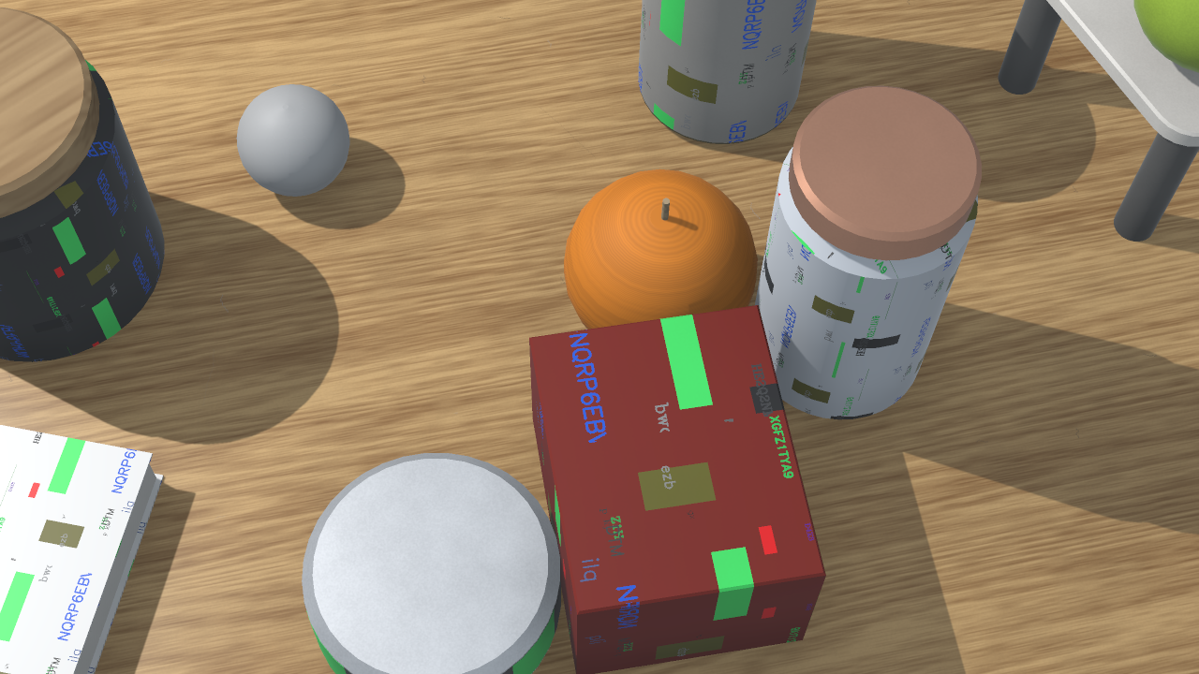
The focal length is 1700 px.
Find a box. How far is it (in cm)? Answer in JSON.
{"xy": [673, 490], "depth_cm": 54.0}
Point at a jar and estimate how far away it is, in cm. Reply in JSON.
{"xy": [865, 247], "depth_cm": 52.0}
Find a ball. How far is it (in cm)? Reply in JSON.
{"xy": [293, 139], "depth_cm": 63.3}
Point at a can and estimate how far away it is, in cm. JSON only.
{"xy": [433, 571], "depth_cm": 55.4}
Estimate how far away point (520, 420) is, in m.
0.62
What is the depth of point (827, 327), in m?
0.56
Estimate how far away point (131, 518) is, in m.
0.59
